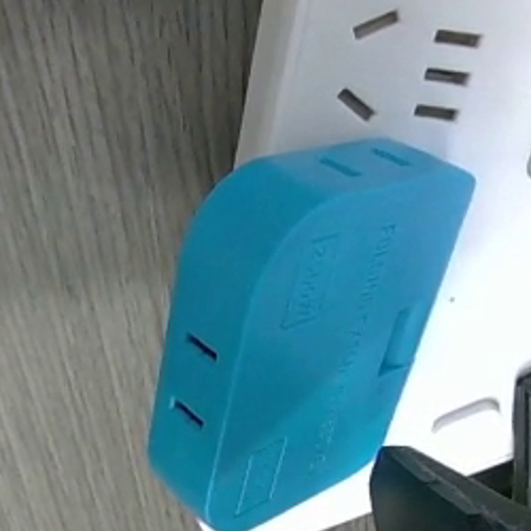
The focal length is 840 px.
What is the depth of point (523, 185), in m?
0.148
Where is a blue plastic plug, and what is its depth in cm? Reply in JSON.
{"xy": [315, 255], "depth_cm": 11.9}
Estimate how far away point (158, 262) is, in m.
0.203
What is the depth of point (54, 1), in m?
0.167
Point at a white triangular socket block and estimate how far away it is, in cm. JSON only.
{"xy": [415, 28], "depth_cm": 12.9}
